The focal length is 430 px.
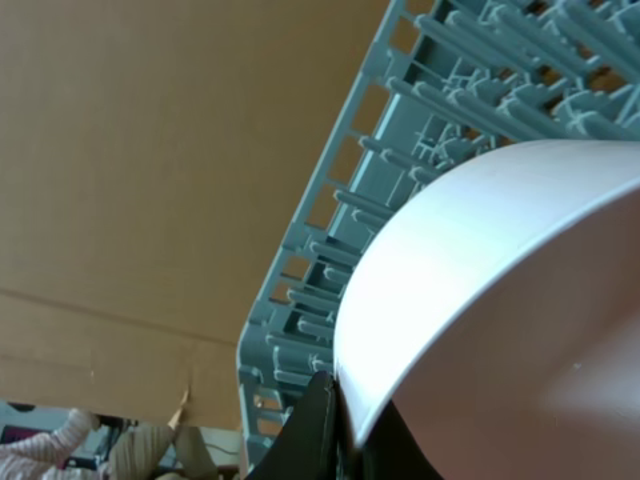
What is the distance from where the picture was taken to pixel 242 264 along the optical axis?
558 mm

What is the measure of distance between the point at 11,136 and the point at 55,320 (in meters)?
0.213

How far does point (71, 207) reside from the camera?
1.600 ft

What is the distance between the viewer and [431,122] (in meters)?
0.416

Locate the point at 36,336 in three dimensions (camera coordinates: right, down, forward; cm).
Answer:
(-33.3, 11.4, 52.9)

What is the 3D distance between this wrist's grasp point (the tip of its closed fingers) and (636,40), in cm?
26.4

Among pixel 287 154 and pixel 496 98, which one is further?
pixel 287 154

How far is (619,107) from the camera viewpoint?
0.239 m

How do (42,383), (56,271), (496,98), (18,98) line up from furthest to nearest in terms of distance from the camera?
(42,383), (56,271), (18,98), (496,98)

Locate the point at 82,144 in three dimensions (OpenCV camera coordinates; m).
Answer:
(-0.248, -0.100, 0.468)

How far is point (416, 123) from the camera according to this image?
1.377 feet

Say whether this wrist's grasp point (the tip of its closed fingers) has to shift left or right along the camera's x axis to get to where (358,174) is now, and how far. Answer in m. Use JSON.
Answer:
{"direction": "right", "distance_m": 0.034}

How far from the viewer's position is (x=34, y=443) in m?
1.834

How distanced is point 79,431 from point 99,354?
6.026 ft

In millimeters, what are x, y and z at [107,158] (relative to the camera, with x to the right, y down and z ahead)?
(-227, -88, 478)

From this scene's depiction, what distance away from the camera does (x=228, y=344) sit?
23.46 inches

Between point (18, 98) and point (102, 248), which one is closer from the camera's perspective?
point (18, 98)

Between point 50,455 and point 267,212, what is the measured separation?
73.98 inches

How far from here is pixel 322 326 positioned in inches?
19.16

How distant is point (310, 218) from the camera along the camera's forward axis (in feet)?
1.467

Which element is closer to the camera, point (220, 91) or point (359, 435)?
point (359, 435)

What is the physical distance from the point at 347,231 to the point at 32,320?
38.3cm

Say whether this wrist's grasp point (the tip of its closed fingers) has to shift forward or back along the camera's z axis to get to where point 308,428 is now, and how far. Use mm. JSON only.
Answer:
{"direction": "back", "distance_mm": 27}

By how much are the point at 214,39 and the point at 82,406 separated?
1.580 feet

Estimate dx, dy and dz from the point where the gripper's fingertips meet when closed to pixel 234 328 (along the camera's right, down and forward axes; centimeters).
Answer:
(-11.9, 8.5, 49.4)

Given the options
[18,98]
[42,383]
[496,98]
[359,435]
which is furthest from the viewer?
[42,383]

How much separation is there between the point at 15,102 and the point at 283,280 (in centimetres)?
31.9
